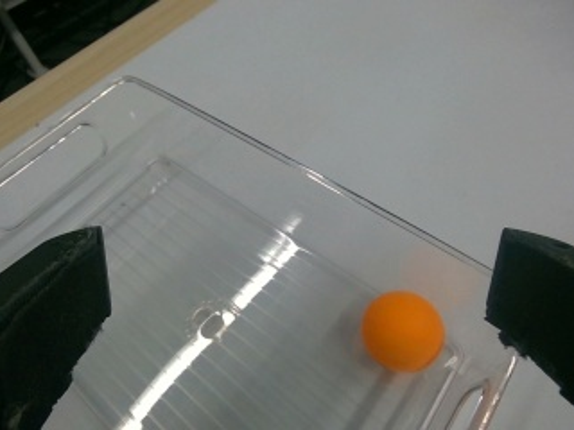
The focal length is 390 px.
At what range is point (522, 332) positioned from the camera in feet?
0.271

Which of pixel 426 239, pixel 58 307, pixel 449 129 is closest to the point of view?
pixel 58 307

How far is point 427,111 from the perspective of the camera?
327 millimetres

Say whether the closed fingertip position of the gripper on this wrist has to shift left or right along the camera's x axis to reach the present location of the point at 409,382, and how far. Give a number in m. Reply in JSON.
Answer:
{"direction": "right", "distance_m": 0.064}

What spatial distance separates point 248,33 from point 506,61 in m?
0.245

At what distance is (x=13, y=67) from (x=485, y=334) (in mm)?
1853

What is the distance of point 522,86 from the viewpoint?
13.29 inches

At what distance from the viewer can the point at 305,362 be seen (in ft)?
0.726

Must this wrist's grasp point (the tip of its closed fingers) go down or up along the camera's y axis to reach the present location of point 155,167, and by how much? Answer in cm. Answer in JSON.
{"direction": "up", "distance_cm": 4.6}

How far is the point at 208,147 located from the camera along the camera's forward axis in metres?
0.316

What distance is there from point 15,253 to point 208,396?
0.588 ft

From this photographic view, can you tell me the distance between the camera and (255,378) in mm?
218

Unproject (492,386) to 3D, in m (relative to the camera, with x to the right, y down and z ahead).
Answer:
(0.110, 0.092, 0.214)

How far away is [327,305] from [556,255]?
0.561 ft

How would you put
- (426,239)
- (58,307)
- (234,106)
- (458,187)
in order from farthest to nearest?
1. (234,106)
2. (458,187)
3. (426,239)
4. (58,307)

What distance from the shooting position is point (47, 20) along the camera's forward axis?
167.7 centimetres

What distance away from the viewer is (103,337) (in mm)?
233

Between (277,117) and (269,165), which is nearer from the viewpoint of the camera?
(269,165)

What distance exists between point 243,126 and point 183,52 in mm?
126

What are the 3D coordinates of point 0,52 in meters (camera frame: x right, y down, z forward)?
(-1.178, -0.669, 1.522)

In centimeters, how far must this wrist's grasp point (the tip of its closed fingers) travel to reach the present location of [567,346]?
6.5

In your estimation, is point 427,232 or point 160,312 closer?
point 160,312

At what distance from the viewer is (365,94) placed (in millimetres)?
342

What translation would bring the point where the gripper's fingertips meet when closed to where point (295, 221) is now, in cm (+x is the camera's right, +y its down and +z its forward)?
(0.3, -0.3, 16.0)

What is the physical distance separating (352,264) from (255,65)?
0.223m

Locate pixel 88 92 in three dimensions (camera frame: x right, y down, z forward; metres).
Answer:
(-0.191, -0.118, 0.362)

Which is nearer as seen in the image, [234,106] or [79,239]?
[79,239]
